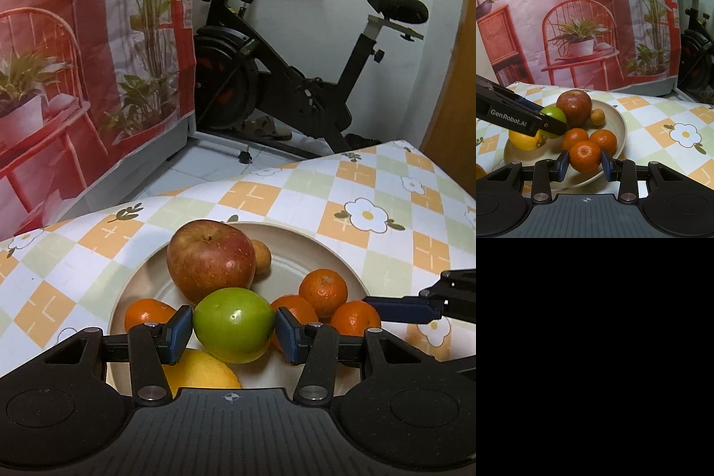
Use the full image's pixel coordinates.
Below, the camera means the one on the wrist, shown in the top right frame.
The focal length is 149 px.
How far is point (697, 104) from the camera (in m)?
0.253
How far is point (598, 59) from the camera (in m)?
0.804
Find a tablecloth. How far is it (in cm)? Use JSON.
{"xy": [661, 144], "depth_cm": 19.4}
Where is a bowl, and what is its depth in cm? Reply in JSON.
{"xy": [619, 118], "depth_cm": 22.5}
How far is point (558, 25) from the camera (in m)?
0.655
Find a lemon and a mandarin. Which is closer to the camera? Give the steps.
Lemon: at (525, 141), depth ≈ 20.3 cm
Mandarin: at (585, 156), depth ≈ 13.2 cm
Compare the depths: 13.2 < 20.3
Answer: mandarin
